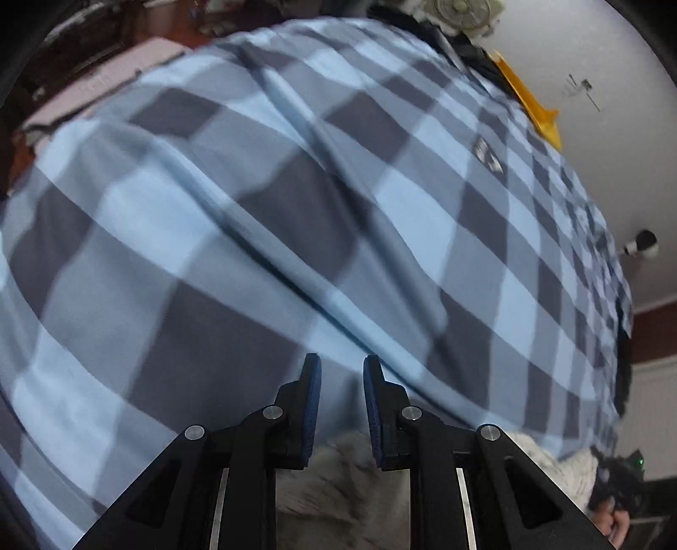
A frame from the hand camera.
Q: Compared with pixel [237, 244], is pixel [310, 90] farther from the camera? Reply YES or NO.
A: YES
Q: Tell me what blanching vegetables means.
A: Briefly boiling them, then cooling them in ice water.
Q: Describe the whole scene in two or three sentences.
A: A two-fingered black gripper reaches over a wrinkled cloth with blue, grey and dark checks that fills most of the view. Pale fuzzy fabric lies near the gripper, and a yellow object sits by the far edge of the cloth. A light-coloured wall is in the background, and part of a hand shows at the lower right.
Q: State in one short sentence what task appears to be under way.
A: A gripper seems to be handling or arranging cloth on a surface covered with a checkered fabric.
Q: Is it more than 280 millimetres from the camera to the pale fuzzy cloth seen at [339, 487]? Reply YES or NO.
A: NO
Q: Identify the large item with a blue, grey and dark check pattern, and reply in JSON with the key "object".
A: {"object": "checkered cloth"}
